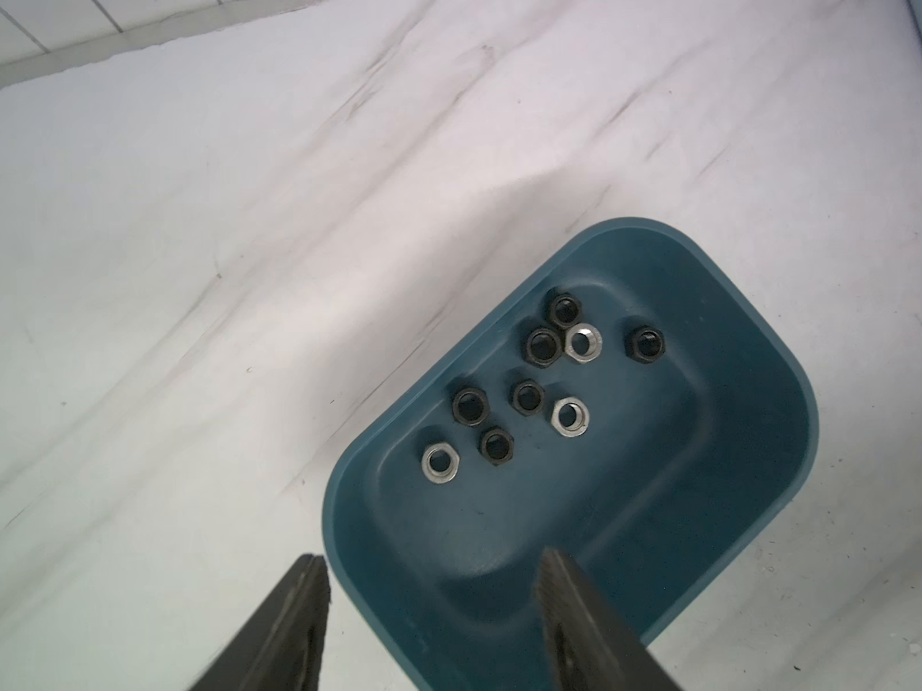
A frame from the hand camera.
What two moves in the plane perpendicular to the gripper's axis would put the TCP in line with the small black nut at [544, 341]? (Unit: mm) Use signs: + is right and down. [+79, +22]
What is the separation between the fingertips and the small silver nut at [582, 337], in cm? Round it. 20
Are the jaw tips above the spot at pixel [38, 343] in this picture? no
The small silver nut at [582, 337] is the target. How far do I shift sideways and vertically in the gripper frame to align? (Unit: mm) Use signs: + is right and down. [+106, +22]
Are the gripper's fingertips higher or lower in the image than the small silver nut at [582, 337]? lower
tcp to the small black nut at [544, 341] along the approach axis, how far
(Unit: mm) 164
